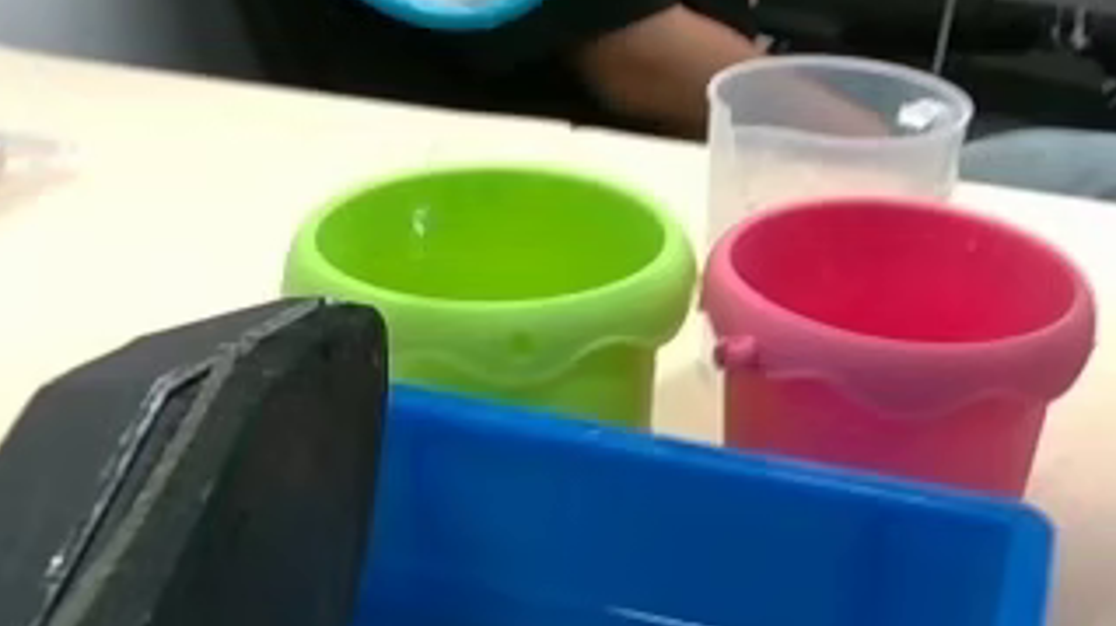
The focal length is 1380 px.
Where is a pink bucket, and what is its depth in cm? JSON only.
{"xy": [855, 375], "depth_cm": 35.6}
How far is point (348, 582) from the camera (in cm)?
9.0
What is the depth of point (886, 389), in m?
0.356
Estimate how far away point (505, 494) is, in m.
0.336
